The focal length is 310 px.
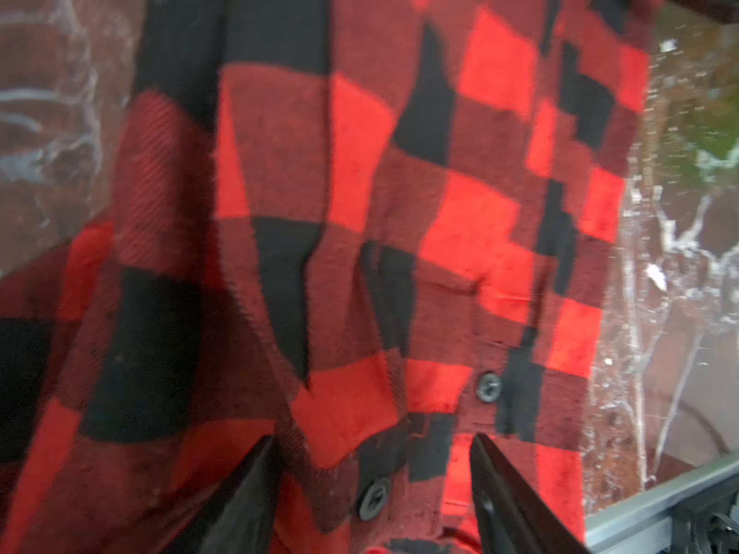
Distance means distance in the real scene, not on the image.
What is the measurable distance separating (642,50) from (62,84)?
287mm

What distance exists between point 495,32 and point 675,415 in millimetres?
302

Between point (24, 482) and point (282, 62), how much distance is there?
120mm

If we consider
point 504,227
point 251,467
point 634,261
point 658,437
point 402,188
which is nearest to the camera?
point 251,467

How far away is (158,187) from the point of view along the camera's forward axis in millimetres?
83

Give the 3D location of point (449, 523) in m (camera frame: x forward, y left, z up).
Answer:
(0.134, -0.035, -0.100)

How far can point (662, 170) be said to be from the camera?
22.6 cm

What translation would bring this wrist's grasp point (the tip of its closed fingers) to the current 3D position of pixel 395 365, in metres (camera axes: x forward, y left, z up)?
(0.023, -0.009, 0.019)

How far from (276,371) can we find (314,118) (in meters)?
0.073

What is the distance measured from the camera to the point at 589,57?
163 mm

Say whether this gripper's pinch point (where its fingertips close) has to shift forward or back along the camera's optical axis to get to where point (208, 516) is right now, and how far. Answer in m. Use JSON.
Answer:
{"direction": "back", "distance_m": 0.030}

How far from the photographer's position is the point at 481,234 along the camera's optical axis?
13.0cm

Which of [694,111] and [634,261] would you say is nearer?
[634,261]

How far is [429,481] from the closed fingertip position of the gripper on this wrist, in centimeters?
5.0

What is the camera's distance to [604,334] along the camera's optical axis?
0.203 meters

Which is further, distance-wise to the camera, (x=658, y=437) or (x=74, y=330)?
(x=658, y=437)

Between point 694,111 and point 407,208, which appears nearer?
point 407,208

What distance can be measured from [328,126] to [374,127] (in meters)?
0.016

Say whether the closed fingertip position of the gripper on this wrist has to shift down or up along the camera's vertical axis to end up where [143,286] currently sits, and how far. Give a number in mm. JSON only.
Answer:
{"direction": "up", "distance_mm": 48}

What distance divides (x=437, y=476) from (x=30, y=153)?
0.173 metres

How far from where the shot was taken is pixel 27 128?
0.091 m

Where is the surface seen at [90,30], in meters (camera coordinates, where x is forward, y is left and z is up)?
(0.095, 0.084, 0.070)

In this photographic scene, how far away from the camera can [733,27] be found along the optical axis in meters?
0.264

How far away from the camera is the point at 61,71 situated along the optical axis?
93 mm

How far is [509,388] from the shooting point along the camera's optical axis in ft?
0.492

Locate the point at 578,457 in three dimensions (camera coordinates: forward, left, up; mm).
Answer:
(171, -116, -94)

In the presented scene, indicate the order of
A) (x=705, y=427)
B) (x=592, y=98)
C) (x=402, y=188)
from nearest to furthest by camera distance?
1. (x=402, y=188)
2. (x=592, y=98)
3. (x=705, y=427)
